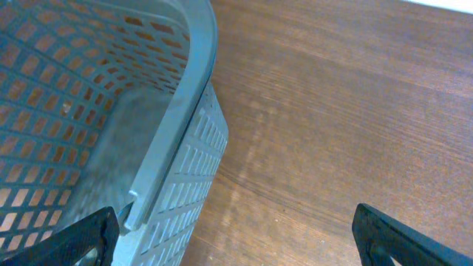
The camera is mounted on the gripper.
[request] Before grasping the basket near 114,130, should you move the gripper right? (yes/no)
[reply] no
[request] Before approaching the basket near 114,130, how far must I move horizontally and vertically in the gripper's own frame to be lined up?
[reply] Left: 8.9 in / down: 4.6 in.
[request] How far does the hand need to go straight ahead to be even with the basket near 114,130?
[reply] About 12.9 in.
